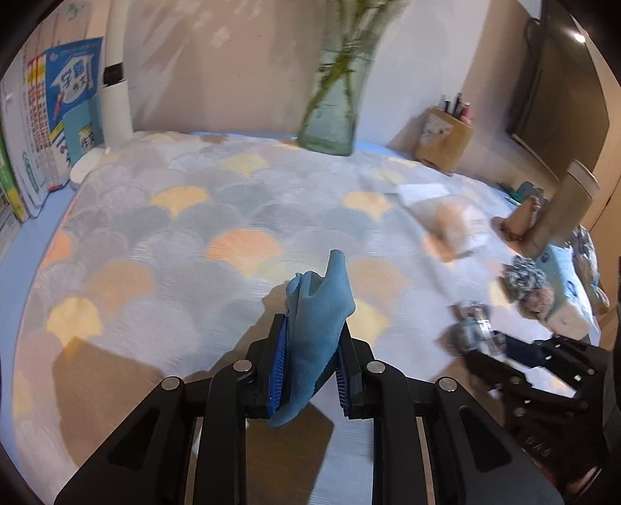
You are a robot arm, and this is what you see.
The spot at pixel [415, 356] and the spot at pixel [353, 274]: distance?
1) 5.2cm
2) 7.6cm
2
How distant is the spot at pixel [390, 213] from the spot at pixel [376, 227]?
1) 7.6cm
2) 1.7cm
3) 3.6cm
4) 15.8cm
3
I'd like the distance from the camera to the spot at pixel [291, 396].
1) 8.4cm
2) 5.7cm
1
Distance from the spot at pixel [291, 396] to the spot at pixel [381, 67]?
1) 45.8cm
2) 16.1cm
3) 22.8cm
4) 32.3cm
1
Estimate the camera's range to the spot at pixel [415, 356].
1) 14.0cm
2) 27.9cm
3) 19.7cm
1
